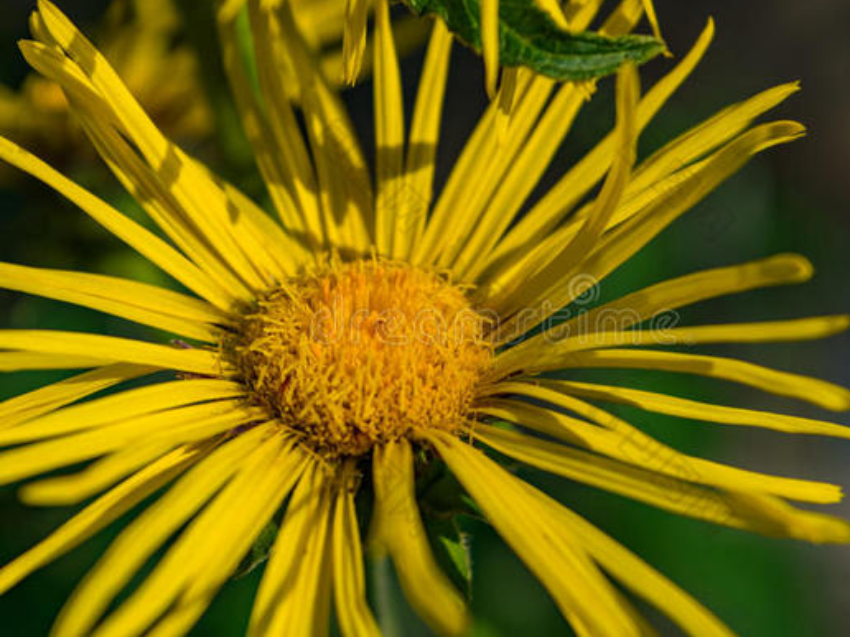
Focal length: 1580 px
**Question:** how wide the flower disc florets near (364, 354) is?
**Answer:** 25 mm

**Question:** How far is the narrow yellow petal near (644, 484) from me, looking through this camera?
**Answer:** 130 mm

